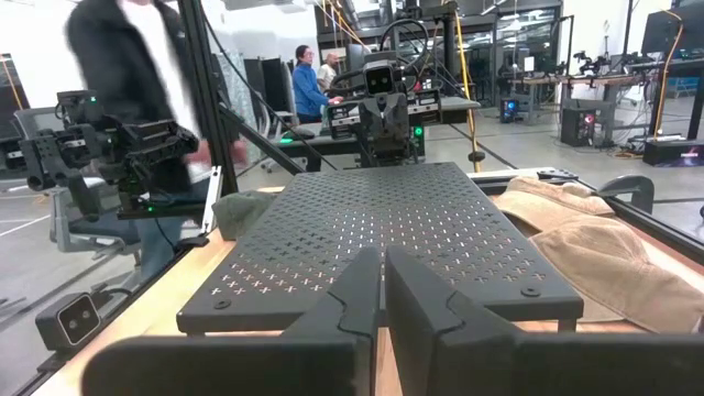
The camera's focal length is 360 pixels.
How far should the hand move laterally to line up with the tan hat located at (592, 248)? Roughly is fine.
Answer:
My estimate is 24 centimetres to the right.
fingertips to the tan hat located at (592, 248), forward component along the approach axis only? Roughly is fine.
Answer:
The tan hat located at (592, 248): 24 centimetres.
